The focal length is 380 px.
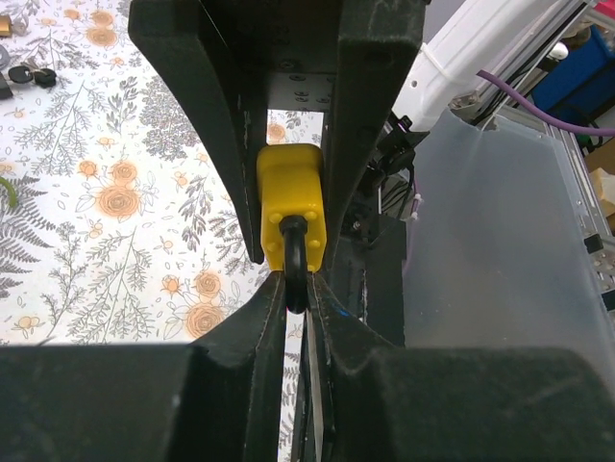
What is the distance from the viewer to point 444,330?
19.28 inches

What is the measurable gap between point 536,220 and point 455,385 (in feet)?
2.460

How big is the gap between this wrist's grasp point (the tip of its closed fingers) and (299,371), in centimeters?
28.7

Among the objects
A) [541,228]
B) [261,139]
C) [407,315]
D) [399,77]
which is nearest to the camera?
[399,77]

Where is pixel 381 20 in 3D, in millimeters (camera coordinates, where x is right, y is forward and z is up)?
(20, 94, 54)

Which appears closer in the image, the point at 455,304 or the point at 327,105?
the point at 327,105

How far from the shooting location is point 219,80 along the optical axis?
118 mm

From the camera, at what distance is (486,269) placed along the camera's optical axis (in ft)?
1.856

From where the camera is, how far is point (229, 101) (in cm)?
12.8

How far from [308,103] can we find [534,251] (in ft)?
1.952

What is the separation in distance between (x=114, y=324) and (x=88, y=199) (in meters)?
0.147

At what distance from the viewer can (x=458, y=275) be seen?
1.779ft

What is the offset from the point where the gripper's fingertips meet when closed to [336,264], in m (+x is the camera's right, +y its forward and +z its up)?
(0.049, 0.336, -0.020)

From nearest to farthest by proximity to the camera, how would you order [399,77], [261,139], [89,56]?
[399,77], [261,139], [89,56]

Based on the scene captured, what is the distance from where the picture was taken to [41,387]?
0.031 metres

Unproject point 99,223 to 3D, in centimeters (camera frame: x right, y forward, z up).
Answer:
(-22.0, 41.0, 1.2)

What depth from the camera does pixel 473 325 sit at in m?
0.509

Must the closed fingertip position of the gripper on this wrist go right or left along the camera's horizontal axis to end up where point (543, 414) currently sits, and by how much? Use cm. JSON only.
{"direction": "right", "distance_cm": 2.1}

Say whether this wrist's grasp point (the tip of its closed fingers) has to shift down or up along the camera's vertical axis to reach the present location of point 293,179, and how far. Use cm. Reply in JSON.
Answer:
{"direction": "up", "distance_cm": 3.9}

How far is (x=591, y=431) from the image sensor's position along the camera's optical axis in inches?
1.17

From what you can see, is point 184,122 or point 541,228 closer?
point 184,122

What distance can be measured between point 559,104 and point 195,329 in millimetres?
2628

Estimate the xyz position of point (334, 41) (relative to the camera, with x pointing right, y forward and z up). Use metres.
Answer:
(0.011, 0.121, 0.062)

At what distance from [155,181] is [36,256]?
148 millimetres

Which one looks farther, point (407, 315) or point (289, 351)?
point (407, 315)

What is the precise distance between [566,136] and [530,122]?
0.333ft

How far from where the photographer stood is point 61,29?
520 millimetres
